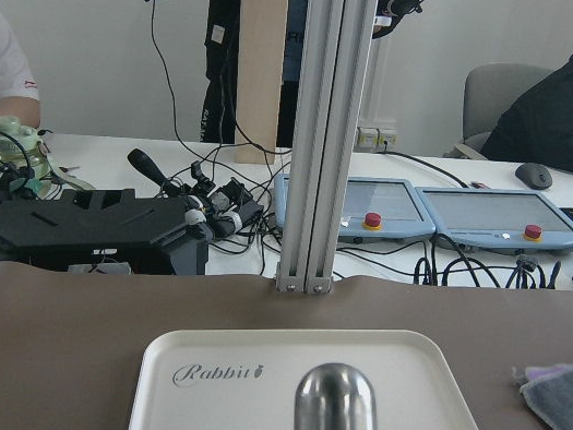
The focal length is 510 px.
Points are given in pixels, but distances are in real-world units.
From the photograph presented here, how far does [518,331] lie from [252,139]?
0.737 metres

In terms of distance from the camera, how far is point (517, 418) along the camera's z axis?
48.1 cm

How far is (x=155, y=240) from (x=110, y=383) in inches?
8.50

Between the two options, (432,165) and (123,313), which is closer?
(123,313)

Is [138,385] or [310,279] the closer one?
[138,385]

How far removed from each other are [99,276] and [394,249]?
20.23 inches

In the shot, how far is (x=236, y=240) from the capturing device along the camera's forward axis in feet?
2.965

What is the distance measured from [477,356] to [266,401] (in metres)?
0.239

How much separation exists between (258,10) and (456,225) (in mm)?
582

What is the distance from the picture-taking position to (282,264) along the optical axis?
59.6 cm

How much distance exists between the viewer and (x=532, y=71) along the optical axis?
6.035 ft

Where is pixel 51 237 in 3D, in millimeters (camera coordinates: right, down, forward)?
(-291, 28, 638)

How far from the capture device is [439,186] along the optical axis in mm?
1168

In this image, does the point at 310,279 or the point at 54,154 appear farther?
the point at 54,154

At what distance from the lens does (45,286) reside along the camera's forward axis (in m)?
0.589

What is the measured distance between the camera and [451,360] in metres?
0.541

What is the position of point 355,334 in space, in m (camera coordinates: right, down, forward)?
(0.074, 0.129, 0.548)

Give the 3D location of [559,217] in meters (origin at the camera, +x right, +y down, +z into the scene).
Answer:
(0.554, 0.006, 1.016)

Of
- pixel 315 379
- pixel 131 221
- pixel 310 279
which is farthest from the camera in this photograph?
pixel 131 221

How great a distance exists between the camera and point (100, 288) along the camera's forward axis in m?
0.593

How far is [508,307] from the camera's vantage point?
0.628m

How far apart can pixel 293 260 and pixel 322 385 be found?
43.3cm

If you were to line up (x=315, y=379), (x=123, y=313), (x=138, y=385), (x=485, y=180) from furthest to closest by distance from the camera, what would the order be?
(x=485, y=180) > (x=123, y=313) > (x=138, y=385) > (x=315, y=379)
